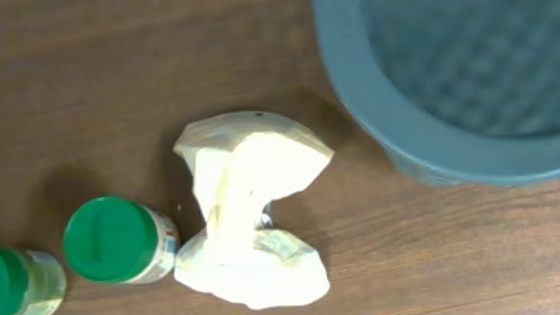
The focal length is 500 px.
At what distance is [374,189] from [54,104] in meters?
0.333

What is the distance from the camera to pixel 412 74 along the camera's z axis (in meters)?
0.454

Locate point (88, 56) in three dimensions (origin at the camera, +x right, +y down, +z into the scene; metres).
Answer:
(-0.195, -0.104, 0.539)

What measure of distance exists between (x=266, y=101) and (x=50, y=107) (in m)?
0.221

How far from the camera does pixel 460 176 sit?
0.178 m

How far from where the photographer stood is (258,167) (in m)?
0.413

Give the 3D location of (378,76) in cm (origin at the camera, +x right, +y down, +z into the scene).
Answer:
(3.8, -3.1, 19.1)

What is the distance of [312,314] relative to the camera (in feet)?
1.438

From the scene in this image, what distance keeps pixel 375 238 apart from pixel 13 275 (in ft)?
0.970

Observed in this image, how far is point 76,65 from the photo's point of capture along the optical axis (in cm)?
53.8

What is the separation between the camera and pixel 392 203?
0.451m

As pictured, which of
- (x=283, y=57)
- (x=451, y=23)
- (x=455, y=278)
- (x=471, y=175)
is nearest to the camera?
(x=471, y=175)

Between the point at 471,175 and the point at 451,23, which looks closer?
the point at 471,175

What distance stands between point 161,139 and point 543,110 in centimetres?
36.0

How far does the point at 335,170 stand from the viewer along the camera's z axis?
1.531 ft

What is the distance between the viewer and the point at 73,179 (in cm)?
50.7

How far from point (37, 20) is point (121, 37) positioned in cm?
9.7

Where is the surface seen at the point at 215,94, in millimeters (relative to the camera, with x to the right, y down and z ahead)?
(-62, -61, 505)

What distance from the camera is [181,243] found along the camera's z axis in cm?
47.2

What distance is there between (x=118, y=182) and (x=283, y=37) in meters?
0.215

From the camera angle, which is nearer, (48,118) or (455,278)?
(455,278)

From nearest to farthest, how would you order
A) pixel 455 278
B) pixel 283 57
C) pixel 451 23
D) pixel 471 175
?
pixel 471 175 → pixel 455 278 → pixel 451 23 → pixel 283 57

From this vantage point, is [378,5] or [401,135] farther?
[378,5]
